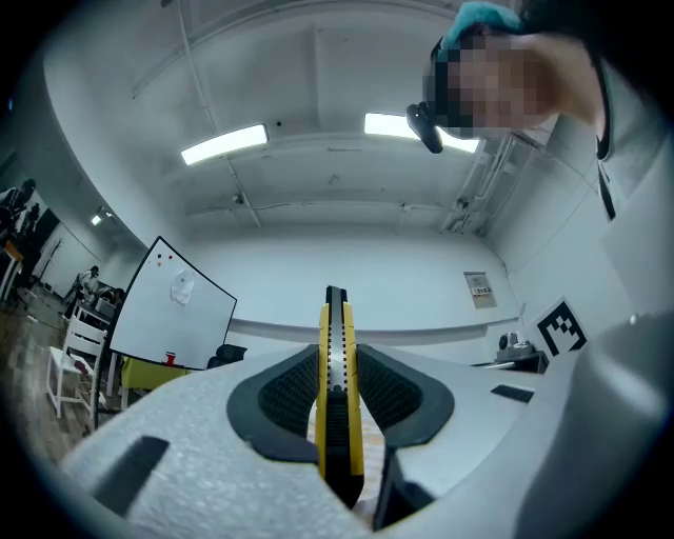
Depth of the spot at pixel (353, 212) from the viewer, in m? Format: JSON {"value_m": 2.32}
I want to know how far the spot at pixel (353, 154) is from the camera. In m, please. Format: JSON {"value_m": 1.79}
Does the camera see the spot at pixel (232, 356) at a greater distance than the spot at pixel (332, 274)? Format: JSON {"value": false}
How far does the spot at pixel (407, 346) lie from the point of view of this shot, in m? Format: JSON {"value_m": 1.60}
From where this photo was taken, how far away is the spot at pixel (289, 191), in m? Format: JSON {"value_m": 2.28}
